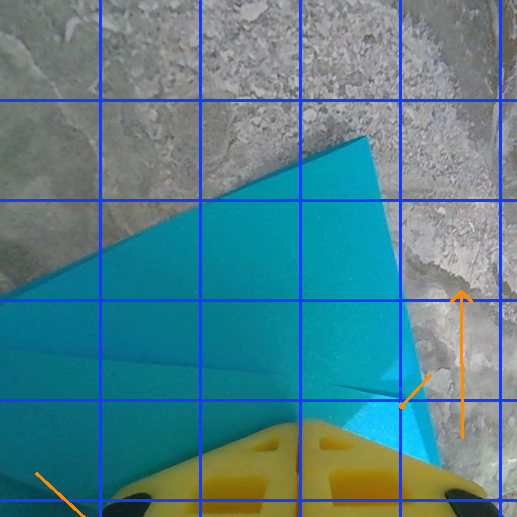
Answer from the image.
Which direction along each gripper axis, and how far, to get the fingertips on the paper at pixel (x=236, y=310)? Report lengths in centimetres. left by 1.1, then up by 3.0, then forward by 0.3
